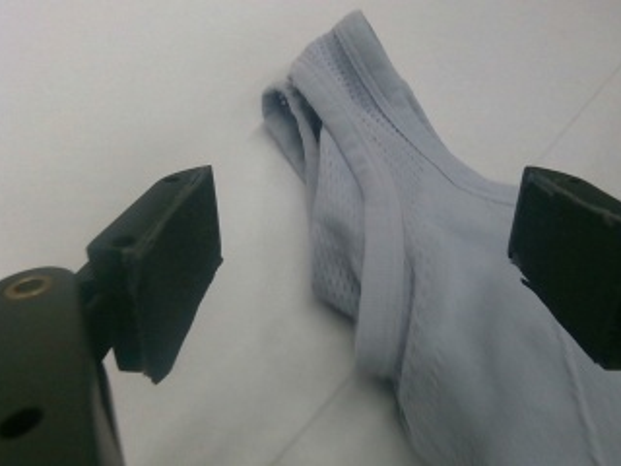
Need to know the nearer one: the spot at pixel (284,131) or the garment located at (361,185).
Answer: garment located at (361,185)
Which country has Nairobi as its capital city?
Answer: Kenya
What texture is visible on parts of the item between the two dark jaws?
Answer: Small mesh-like holes
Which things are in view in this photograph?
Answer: Gripper jaws, a garment and a pale surface
Between the spot at pixel (284,131) and the garment located at (361,185), what's the distance, in centimeters? Just the number.
Answer: 5.6
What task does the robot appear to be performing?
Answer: The robot appears to be handling a piece of clothing, possibly to pick it up or fold it.
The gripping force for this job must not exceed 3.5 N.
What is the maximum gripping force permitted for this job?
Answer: The maximum permitted gripping force is 3.5 N.
